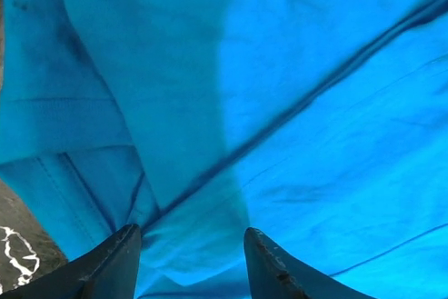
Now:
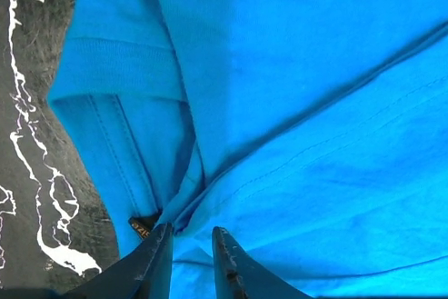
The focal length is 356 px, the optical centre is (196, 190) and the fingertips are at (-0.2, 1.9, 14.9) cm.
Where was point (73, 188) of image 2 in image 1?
[29, 243]
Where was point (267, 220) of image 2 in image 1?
[229, 246]
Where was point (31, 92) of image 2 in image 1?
out of view
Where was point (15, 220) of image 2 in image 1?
out of view
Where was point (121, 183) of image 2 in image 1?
[79, 231]
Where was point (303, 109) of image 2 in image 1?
[249, 138]
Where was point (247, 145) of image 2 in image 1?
[199, 179]
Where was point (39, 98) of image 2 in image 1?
out of view
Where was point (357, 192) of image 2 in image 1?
[310, 206]
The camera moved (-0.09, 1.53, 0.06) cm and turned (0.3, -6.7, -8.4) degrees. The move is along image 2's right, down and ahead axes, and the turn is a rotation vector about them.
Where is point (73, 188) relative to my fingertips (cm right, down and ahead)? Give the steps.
Match in image 1: (29, 243)
Lens distortion: small
With the camera's turn undone = (29, 243) rotated by (-0.3, 6.7, 8.4) degrees = (71, 222)
Parallax in y = 222 - 188 = 34 px
Pixels from centre = 222 - 190 = 32 px
Depth = (focal length * move down - pixels from centre * move ahead) / parallax = (356 * 1.53 - 32 * 0.06) / 34 = (544.68 - 1.92) / 34 = 542.76 / 34 = 16.0 cm
Right of the camera = (x - centre x) * depth / focal length = (73 - 196) * 16.0 / 356 = -5.5 cm
Down from the camera = (y - centre y) * depth / focal length = (188 - 190) * 16.0 / 356 = -0.1 cm
From the fingertips = (right, down, depth) - fingertips = (-5.5, -0.1, 16.0) - (-0.2, 1.9, 14.9) = (-5.3, -2.0, 1.1) cm
If I closed now, would that point be between the fingertips? no
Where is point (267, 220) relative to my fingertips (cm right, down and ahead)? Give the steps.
Match in image 1: (229, 246)
Lens distortion: small
With the camera's turn undone = (229, 246) rotated by (-0.3, 6.7, 8.4) degrees = (263, 256)
Parallax in y = 256 - 220 = 36 px
Pixels from centre = 256 - 190 = 66 px
Depth = (focal length * move down - pixels from centre * move ahead) / parallax = (356 * 1.53 - 66 * 0.06) / 36 = (544.68 - 3.96) / 36 = 540.72 / 36 = 15.0 cm
Right of the camera = (x - centre x) * depth / focal length = (267 - 196) * 15.0 / 356 = 3.0 cm
Down from the camera = (y - centre y) * depth / focal length = (220 - 190) * 15.0 / 356 = 1.3 cm
From the fingertips = (right, down, depth) - fingertips = (3.0, 1.3, 15.0) - (-0.2, 1.9, 14.9) = (3.2, -0.6, 0.1) cm
If I closed now, would that point be between the fingertips? maybe
